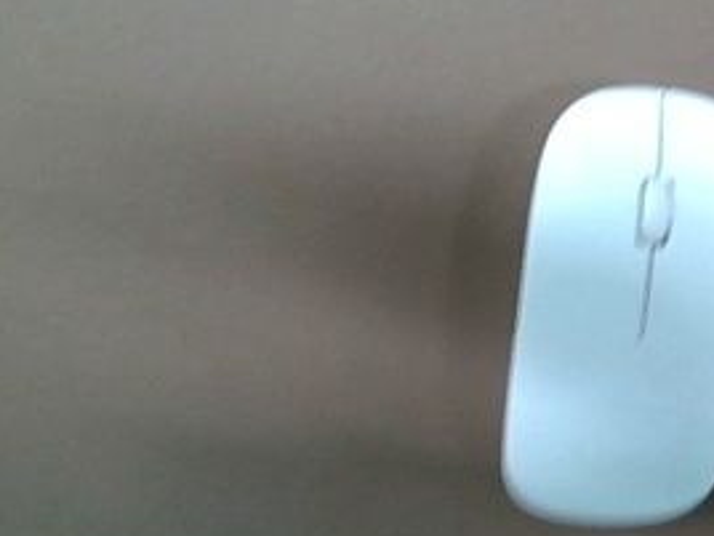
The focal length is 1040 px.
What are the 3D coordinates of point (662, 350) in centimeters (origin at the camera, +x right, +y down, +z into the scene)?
(7.5, 2.1, 25.0)

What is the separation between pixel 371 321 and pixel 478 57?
0.241 feet

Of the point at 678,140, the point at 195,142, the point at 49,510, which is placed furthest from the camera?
the point at 49,510

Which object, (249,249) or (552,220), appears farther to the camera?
(249,249)

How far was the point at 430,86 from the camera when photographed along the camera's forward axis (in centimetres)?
25.3

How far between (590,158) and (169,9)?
0.346 ft

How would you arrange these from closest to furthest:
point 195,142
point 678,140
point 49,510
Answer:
point 678,140 < point 195,142 < point 49,510

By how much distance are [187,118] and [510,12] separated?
82 millimetres

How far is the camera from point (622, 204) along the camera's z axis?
0.798ft

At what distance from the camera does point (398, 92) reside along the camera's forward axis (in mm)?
254

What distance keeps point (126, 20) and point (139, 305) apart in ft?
0.233

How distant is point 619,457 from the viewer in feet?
0.860

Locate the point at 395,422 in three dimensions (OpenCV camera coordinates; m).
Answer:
(0.011, 0.041, 0.281)

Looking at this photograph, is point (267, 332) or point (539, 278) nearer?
point (539, 278)

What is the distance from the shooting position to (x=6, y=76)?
26.0cm

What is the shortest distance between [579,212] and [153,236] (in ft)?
0.347

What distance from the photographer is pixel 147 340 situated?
0.912 feet

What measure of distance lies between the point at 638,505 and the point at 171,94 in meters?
0.157

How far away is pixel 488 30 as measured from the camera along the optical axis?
0.813ft

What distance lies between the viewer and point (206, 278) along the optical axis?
0.272m

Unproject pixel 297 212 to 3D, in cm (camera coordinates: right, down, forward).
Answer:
(-1.4, -1.4, 26.5)

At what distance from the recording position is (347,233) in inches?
10.47
